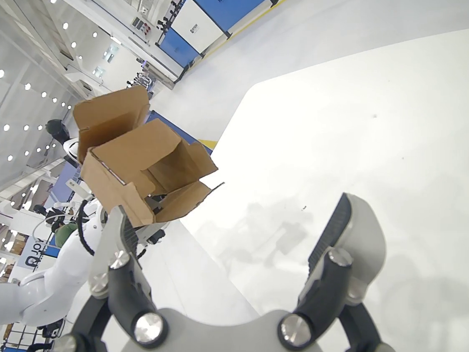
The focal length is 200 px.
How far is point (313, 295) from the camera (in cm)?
6.4
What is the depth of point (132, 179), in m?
0.156
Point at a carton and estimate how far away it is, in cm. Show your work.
Pixel: (131, 161)
Endpoints: (94, 98), (183, 216)
Size in the image = sqrt((183 - 94)^2 + (216 - 98)^2) = 148 px
Physical size: about 13.1 cm
Distance = focal length * physical size / size in the image = 200 * 13.1 / 148 = 17.7 cm
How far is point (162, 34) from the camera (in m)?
4.876
